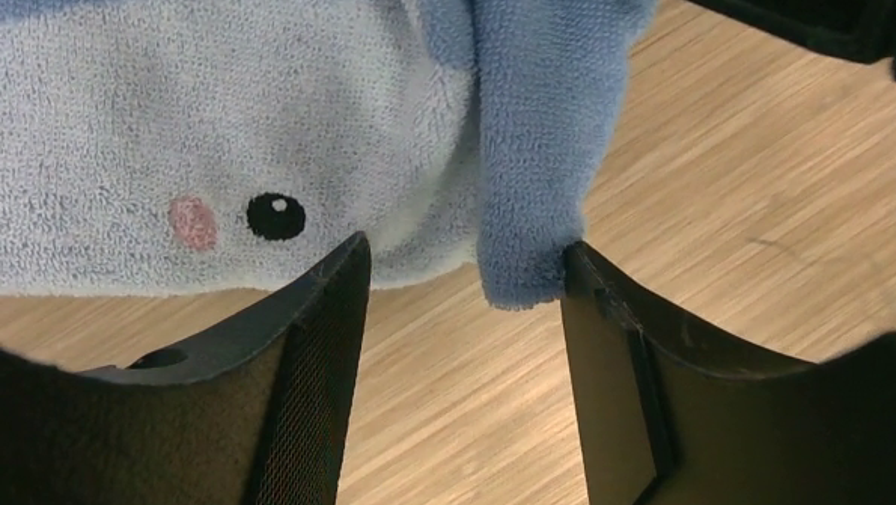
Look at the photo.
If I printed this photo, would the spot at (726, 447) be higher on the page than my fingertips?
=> no
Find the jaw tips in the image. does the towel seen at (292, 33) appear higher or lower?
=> higher
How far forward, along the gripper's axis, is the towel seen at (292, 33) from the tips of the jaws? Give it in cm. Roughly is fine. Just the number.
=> 3
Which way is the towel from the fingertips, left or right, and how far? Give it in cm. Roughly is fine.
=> 4 left
